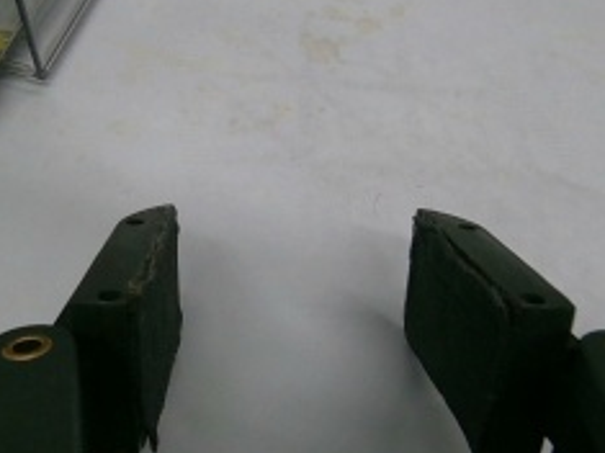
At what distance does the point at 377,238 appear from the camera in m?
0.112

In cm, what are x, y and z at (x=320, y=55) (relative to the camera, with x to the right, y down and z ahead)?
(0.5, -4.7, 15.5)

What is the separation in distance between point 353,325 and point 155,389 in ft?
0.140

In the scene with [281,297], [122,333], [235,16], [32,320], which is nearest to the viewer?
[122,333]

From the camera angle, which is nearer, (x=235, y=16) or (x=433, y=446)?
(x=433, y=446)

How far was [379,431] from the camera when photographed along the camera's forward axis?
9.1 cm

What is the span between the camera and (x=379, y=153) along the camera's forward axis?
0.426ft

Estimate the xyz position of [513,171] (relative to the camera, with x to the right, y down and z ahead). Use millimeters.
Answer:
(48, -13, 134)

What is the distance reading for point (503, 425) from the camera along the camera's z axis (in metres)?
0.075

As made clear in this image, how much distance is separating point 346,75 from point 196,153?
5.3 centimetres

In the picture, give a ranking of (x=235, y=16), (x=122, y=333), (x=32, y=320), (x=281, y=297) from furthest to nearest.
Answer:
(x=235, y=16), (x=281, y=297), (x=32, y=320), (x=122, y=333)

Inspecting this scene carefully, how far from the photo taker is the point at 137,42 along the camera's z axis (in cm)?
14.7

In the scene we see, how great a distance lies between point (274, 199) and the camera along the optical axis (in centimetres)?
11.5

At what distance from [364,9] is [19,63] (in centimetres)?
9.8

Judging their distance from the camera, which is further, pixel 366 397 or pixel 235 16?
pixel 235 16

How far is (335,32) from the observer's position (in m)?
0.161

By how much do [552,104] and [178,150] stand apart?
10.3 centimetres

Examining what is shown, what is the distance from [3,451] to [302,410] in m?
0.051

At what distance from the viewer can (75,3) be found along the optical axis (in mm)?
150

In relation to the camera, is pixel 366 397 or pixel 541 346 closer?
pixel 541 346

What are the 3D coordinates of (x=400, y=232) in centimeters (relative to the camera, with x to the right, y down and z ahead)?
(1.9, 0.1, 11.4)

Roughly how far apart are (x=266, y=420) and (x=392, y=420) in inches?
0.81

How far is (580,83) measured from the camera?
0.165m
